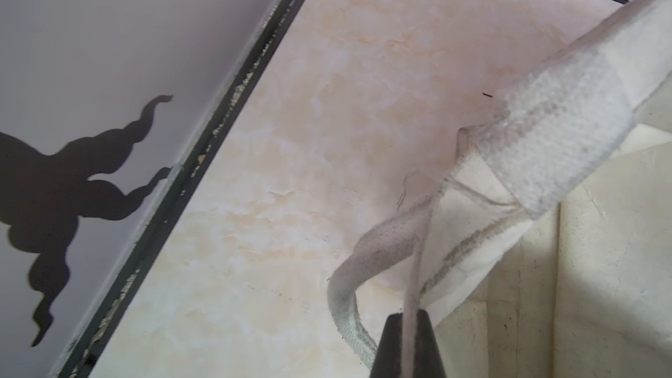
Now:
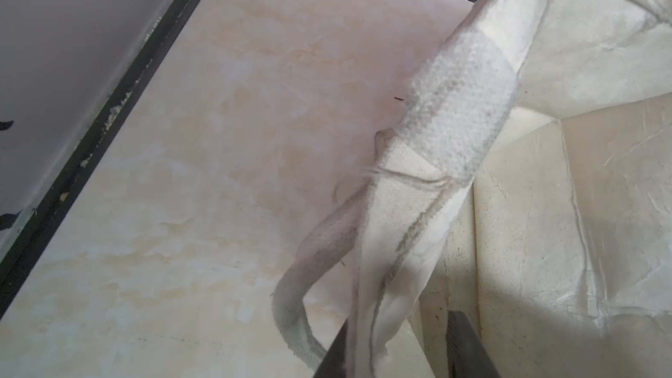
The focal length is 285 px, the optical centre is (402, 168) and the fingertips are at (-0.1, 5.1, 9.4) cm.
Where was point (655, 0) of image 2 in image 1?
out of view
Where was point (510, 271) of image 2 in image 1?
[599, 298]
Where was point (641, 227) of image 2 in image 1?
out of view
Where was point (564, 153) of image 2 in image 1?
out of view
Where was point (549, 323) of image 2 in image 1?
[642, 364]
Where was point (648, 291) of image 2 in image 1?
out of view
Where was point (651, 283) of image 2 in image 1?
out of view
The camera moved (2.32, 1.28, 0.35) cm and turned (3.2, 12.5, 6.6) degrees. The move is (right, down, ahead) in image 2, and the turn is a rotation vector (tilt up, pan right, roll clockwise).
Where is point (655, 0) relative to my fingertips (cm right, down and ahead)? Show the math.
In image 1: out of view, so can't triangulate
Depth by eye ≈ 10.6 cm
Right of the camera ≈ 9.5 cm
Down from the camera ≈ -5.8 cm
Offset = (right, down, depth) − fingertips = (9.5, -5.8, 10.6) − (-0.1, 5.1, 9.4) = (9.6, -10.9, 1.2) cm
Would closing now pinch that exact spot? no
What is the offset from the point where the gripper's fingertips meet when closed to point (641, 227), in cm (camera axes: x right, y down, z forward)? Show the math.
In image 1: out of view, so can't triangulate
Depth by eye ≈ 20.1 cm
Right of the camera ≈ 16.9 cm
Down from the camera ≈ 3.9 cm
Offset = (right, down, depth) − fingertips = (16.9, 3.9, 20.1) − (-0.1, 5.1, 9.4) = (17.0, -1.2, 10.7) cm
Would closing now pinch that exact spot? no
